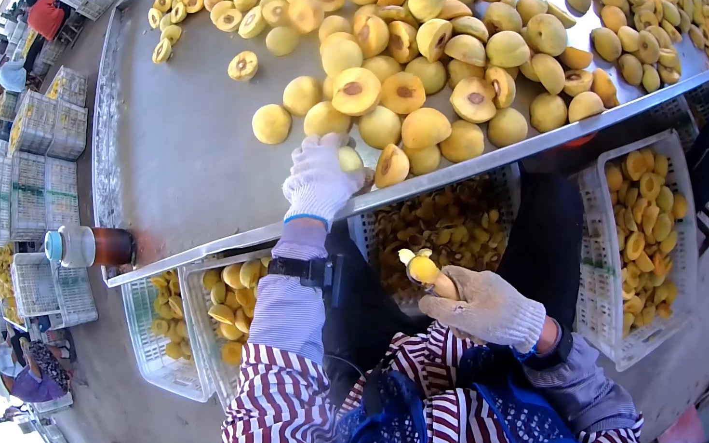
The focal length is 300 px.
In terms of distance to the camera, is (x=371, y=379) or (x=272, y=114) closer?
(x=371, y=379)

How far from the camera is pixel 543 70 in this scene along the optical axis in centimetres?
33.1

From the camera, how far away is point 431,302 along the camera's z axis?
280 millimetres

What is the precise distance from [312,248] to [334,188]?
9.0cm

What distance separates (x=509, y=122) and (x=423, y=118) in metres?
0.13

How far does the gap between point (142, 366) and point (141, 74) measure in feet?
3.27

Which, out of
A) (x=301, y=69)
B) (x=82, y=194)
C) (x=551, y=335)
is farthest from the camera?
(x=82, y=194)

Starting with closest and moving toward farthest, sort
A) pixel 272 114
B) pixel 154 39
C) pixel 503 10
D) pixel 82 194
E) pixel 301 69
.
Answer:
pixel 503 10 → pixel 272 114 → pixel 301 69 → pixel 154 39 → pixel 82 194

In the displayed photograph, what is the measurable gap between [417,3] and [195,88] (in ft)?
1.70

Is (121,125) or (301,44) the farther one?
(121,125)

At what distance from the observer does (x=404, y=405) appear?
33.4 cm

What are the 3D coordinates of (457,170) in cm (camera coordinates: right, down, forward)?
(13.8, -6.5, 37.4)

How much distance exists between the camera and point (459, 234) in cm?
66.3

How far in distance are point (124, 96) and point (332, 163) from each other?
791 millimetres

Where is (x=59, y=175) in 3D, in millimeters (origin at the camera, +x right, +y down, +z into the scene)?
(-1871, -238, 1163)

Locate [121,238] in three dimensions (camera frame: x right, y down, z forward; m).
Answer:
(-0.583, 0.059, 0.580)

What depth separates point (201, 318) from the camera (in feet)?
2.31

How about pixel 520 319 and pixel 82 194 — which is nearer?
pixel 520 319

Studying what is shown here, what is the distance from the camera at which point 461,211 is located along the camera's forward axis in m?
0.67

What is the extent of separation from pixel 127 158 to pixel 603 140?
1327 millimetres

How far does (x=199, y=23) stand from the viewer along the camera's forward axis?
56.3cm

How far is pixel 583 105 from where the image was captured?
31.2 cm

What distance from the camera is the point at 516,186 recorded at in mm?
507
